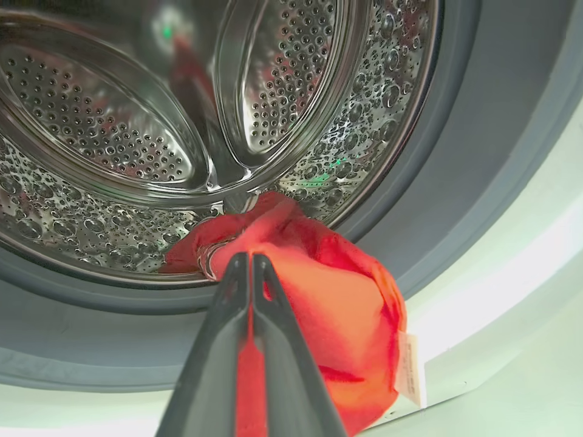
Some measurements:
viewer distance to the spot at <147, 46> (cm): 36.0
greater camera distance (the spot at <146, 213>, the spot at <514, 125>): spot at <146, 213>
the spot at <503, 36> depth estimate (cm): 13.1
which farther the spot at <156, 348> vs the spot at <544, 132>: spot at <156, 348>
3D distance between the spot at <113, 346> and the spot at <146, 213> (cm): 28.8
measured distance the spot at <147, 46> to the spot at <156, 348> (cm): 36.3
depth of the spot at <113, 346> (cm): 17.8
